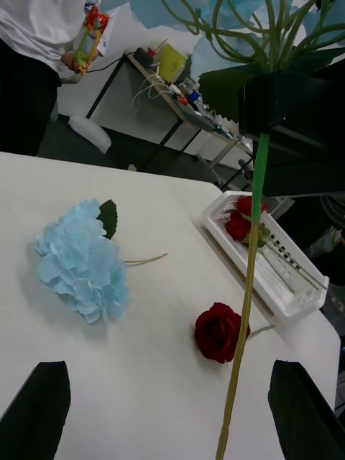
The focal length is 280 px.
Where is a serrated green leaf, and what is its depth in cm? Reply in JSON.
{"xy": [108, 214], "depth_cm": 40.9}
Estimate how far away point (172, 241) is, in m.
0.635
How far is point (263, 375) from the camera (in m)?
0.528
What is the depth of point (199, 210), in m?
0.864
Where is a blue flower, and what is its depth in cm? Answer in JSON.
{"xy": [77, 256], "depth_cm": 34.0}
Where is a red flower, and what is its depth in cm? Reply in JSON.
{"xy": [217, 333], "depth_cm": 45.6}
